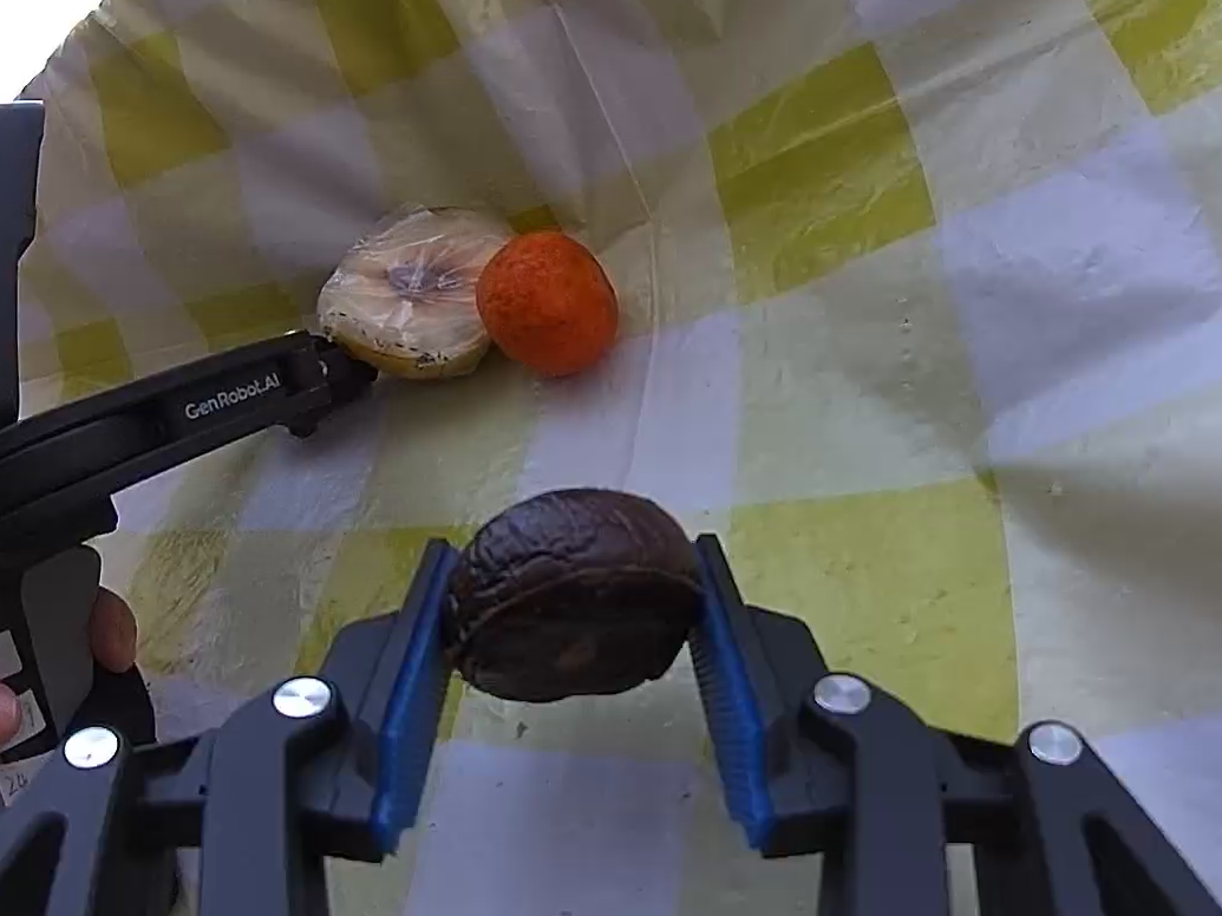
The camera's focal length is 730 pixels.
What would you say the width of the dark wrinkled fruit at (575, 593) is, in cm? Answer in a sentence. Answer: It measures about 3.5 centimetres.
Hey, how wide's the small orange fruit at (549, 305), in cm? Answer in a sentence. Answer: I'd say 3.5 centimetres.
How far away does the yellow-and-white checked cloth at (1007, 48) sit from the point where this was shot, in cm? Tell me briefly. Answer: Estimated at 13.7 centimetres.
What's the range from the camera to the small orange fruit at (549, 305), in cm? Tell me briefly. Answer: Depth: 19.1 centimetres.
